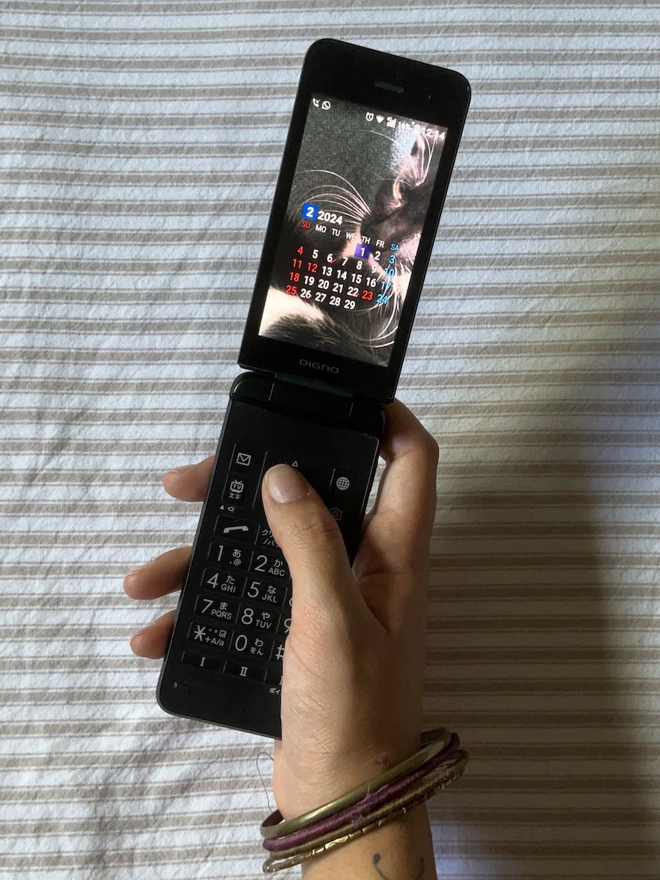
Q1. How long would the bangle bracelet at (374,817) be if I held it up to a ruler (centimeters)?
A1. 6.5 centimeters.

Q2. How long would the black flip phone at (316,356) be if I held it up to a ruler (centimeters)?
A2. 21.5 centimeters.

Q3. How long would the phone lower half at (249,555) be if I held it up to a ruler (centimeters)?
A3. 10.9 centimeters.

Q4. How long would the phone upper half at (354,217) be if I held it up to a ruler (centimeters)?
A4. 10.2 centimeters.

